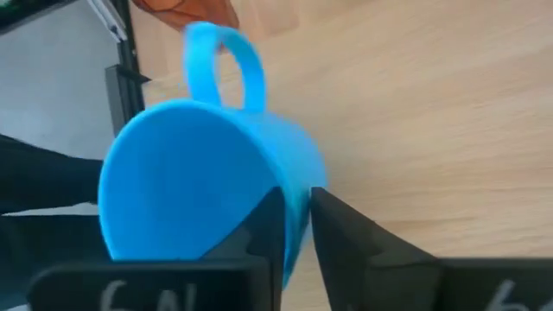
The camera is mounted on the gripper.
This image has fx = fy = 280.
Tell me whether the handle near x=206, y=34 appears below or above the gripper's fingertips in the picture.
Above
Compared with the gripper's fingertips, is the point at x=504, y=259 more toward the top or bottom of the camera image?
Bottom
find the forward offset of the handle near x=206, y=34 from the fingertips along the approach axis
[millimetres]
23mm
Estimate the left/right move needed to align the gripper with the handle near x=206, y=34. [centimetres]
Left: 3.8cm
